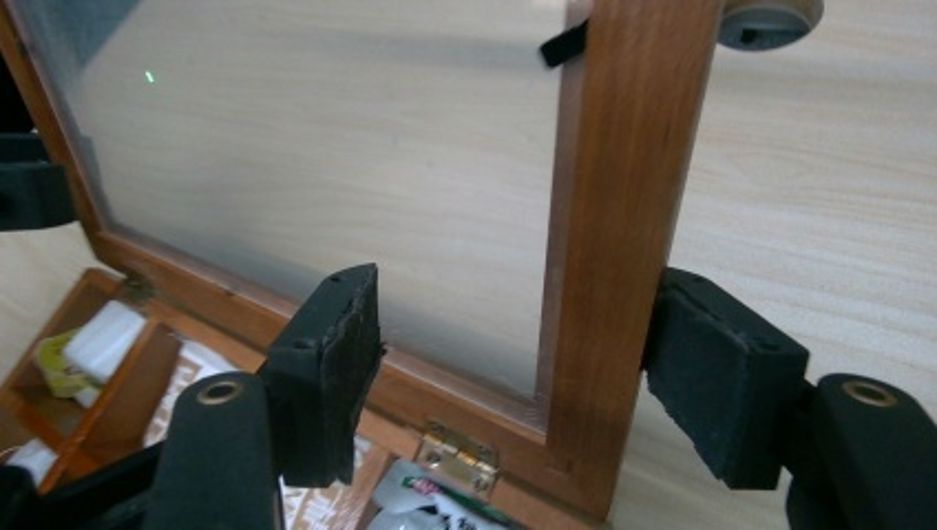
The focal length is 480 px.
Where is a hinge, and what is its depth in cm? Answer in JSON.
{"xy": [460, 458], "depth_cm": 13.7}
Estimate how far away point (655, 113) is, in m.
0.070
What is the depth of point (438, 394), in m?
0.150
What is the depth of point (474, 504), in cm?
13.4
